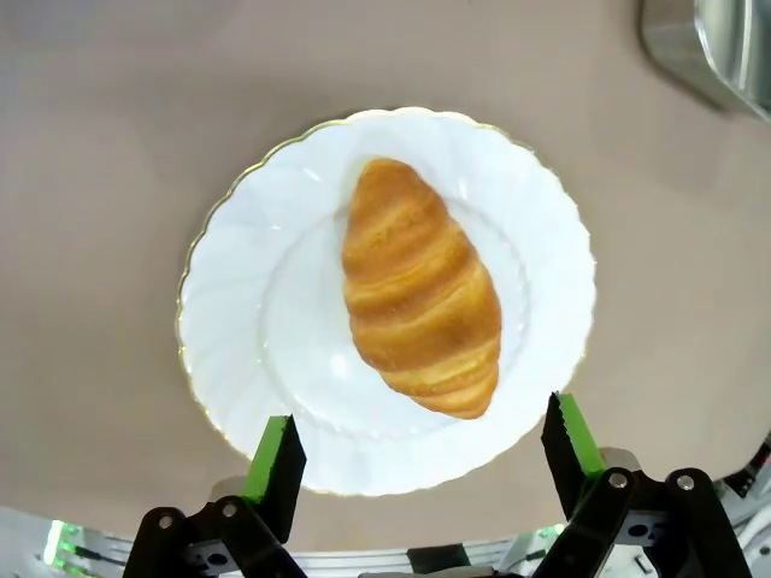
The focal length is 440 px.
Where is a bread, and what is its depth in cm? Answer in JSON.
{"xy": [419, 289], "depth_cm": 17.4}
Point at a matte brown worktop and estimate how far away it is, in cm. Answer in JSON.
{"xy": [95, 119], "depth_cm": 15.6}
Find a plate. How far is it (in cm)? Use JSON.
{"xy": [241, 325], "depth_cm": 20.1}
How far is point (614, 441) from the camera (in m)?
0.323
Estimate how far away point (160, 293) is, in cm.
19.5
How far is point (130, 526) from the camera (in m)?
0.257
